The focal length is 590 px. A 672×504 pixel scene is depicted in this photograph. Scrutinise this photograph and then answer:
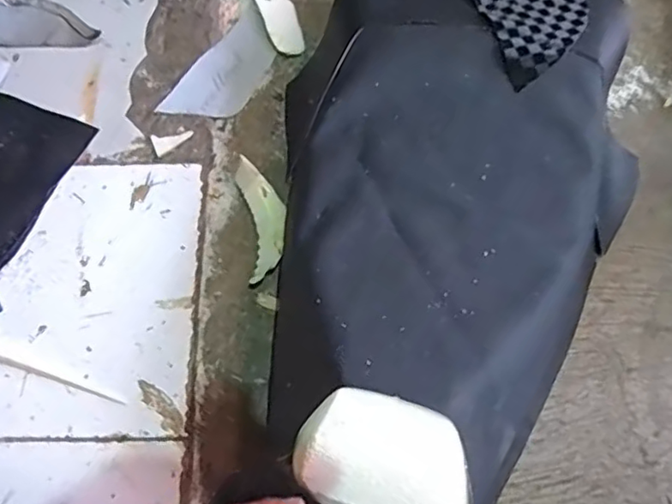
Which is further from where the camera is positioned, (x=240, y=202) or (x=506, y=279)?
(x=240, y=202)

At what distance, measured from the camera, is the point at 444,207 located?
526 mm

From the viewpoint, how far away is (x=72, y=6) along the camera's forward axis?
0.728 m

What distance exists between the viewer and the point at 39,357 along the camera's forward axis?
0.569 m

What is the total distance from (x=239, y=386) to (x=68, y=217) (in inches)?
10.18

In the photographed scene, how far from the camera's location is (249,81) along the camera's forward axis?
71.0 cm

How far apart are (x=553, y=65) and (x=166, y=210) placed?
1.347 feet

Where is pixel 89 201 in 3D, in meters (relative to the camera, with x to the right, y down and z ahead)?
(-0.266, -0.054, 0.631)

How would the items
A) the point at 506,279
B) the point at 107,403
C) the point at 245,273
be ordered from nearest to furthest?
the point at 506,279
the point at 107,403
the point at 245,273

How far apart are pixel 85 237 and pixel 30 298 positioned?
8.3 centimetres

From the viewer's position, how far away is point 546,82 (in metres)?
0.571

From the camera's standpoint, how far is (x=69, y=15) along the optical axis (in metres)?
0.718

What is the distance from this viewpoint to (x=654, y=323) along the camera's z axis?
59.6cm

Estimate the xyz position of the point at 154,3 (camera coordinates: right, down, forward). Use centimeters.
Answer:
(-22.7, -31.0, 74.2)

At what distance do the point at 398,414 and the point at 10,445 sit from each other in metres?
0.378

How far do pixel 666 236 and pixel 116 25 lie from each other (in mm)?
671

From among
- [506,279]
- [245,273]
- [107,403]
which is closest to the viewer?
[506,279]

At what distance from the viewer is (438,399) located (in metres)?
0.416

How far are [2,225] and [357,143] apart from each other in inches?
14.98

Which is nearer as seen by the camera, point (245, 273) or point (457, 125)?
point (457, 125)

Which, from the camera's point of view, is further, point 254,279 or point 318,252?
point 254,279

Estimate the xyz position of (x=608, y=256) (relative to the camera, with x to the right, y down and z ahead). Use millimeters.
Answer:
(278, 6, 623)

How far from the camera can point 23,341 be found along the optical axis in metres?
0.571
